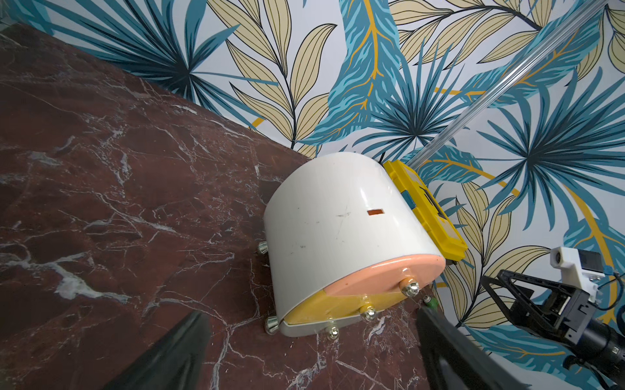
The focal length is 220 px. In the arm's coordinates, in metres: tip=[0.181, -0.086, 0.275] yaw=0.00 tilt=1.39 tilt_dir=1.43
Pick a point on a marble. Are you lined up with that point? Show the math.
Marble: at (140, 184)
Spot straight below the gripper: below the picture
Gap right in the picture: about -0.151 m
Gap up in the picture: about 0.244 m
Picture right, in the arm's axes = (cos(yaw), sin(yaw)) = (cos(0.00), sin(0.00)) = (1.000, 0.000)
Picture up, in the arm's axes = (-sin(yaw), cos(yaw)) = (0.000, 1.000)
Move = gap right * picture right + gap up * picture up = -0.151 * (1.000, 0.000) + 0.244 * (0.000, 1.000) = (-0.151, 0.244) m
Target = tip + move = (0.181, -0.086) + (-0.151, 0.244) = (0.030, 0.158) m
Distance to move = sqrt((-0.151)^2 + 0.244^2) = 0.287 m
Lined up (within 0.02 m)? 0.287 >= 0.02, so no
